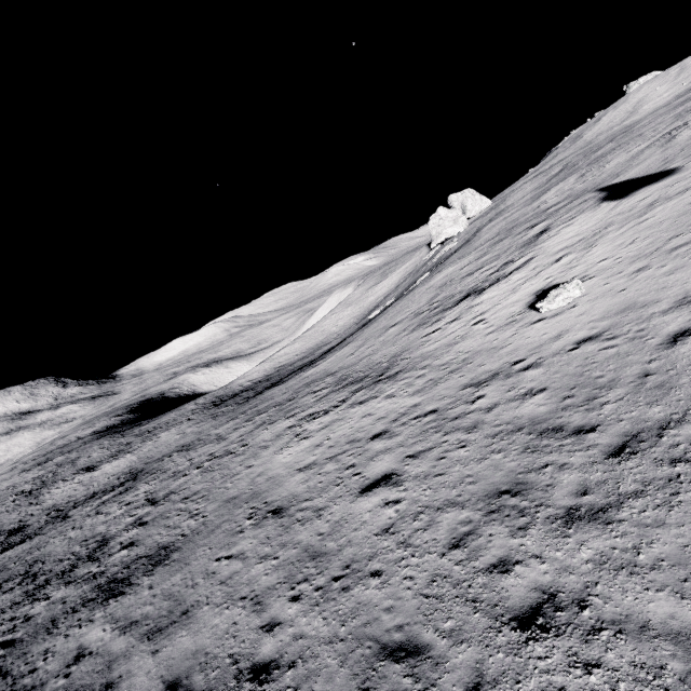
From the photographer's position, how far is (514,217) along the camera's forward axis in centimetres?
3559

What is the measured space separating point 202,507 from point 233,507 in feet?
9.87

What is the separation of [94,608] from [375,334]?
24361 millimetres

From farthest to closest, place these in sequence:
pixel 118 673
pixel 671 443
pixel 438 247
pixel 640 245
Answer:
pixel 438 247, pixel 640 245, pixel 118 673, pixel 671 443

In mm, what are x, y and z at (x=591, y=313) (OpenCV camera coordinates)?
(9276, -1203, 13047)

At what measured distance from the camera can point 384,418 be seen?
1552 centimetres

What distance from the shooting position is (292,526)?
1195 cm

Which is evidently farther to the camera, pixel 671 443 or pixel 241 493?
pixel 241 493

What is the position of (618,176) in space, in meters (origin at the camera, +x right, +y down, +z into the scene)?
(20.17, -12.50, 25.56)

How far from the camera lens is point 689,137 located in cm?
2289

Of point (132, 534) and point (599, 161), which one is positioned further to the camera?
point (599, 161)

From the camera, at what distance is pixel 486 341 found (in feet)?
53.4

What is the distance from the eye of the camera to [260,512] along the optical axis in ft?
46.0

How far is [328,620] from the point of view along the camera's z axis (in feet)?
25.6

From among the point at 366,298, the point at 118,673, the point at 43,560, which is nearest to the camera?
the point at 118,673

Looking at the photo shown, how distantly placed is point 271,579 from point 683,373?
39.9 ft

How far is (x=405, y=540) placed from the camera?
8.70 m

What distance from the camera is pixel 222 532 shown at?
46.2ft

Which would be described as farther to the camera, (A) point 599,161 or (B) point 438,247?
(B) point 438,247

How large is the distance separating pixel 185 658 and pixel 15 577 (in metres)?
21.7

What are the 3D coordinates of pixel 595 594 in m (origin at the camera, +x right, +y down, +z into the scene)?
(4.04, 4.02, 5.58)

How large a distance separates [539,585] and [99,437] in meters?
90.5

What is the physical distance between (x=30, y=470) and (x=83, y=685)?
8078 centimetres
